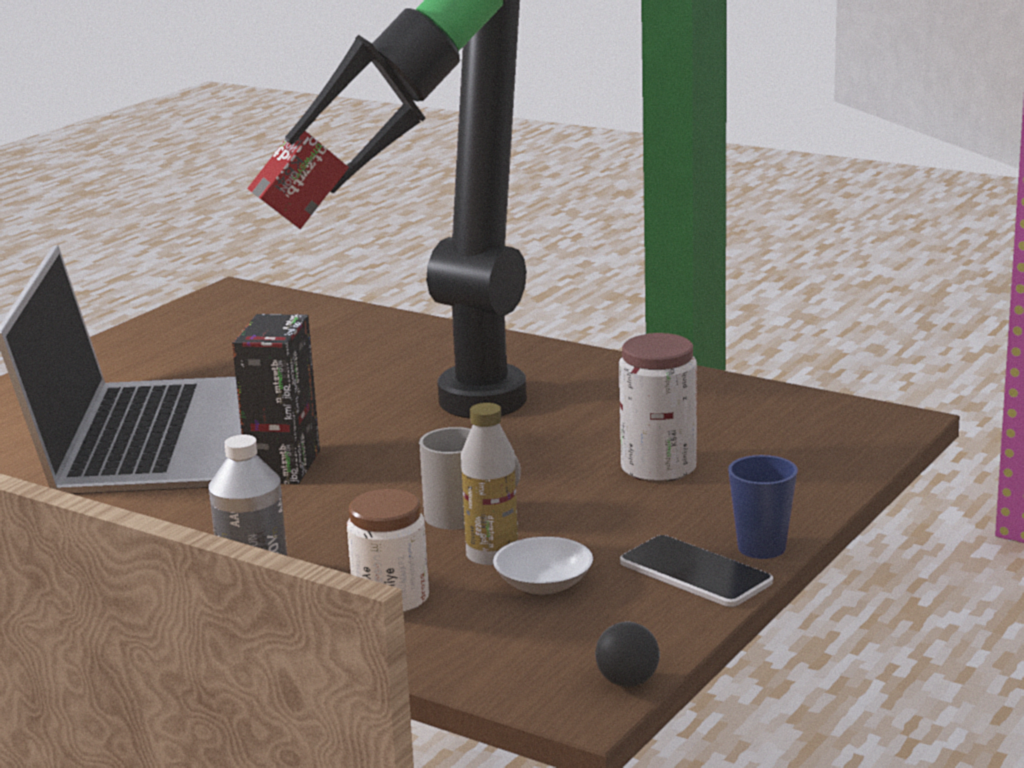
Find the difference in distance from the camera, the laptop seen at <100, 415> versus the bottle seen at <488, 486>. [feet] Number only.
1.3
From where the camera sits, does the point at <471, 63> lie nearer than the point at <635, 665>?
no
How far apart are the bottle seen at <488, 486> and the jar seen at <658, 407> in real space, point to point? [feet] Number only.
0.8
